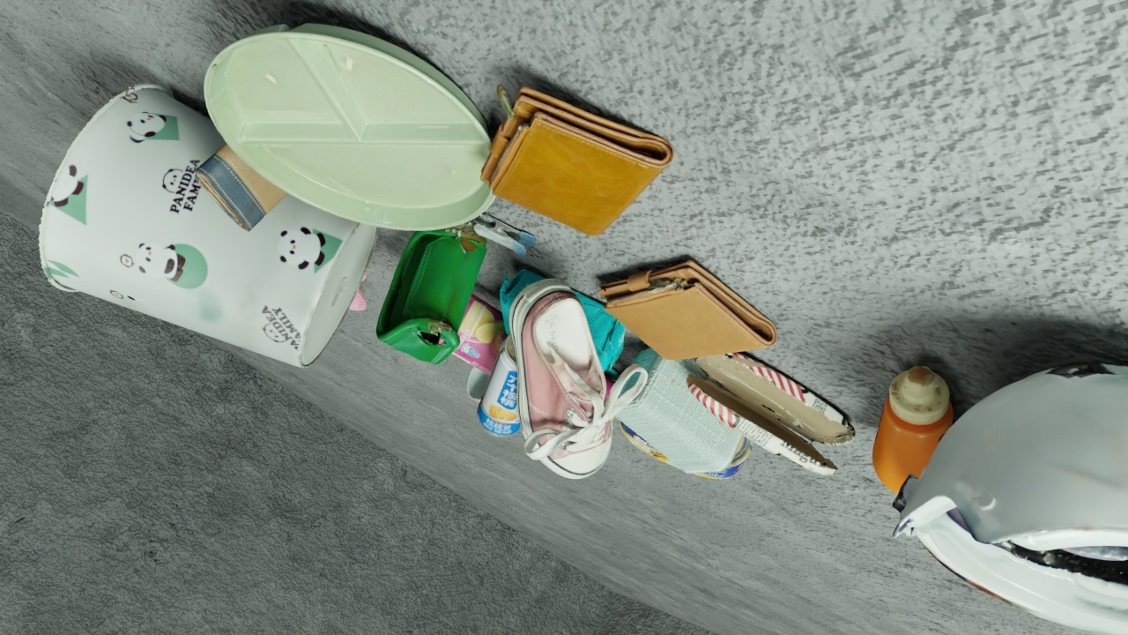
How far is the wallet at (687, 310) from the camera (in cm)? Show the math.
Edge pixels: (600, 291), (776, 340)
Physical size ≈ 15.6 cm
Apparent size = √((776 − 600)² + (340 − 291)²) = 183 px
Focal length ≈ 810 px
Distance from the camera = focal length × physical size / apparent size = 810 × 15.6 / 183 = 69.0 cm
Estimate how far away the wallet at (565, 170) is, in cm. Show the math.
Edge pixels: (497, 91), (673, 158)
Physical size ≈ 13.0 cm
Apparent size = √((673 − 497)² + (158 − 91)²) = 188 px
Distance from the camera = focal length × physical size / apparent size = 810 × 13.0 / 188 = 56.0 cm
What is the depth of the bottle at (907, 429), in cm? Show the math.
Edge pixels: (941, 377), (878, 479)
Physical size ≈ 9.4 cm
Apparent size = √((941 − 878)² + (479 − 377)²) = 120 px
Distance from the camera = focal length × physical size / apparent size = 810 × 9.4 / 120 = 63.5 cm
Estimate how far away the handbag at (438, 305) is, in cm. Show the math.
Edge pixels: (456, 230), (417, 359)
Physical size ≈ 13.2 cm
Apparent size = √((456 − 417)² + (359 − 230)²) = 135 px
Distance from the camera = focal length × physical size / apparent size = 810 × 13.2 / 135 = 79.2 cm
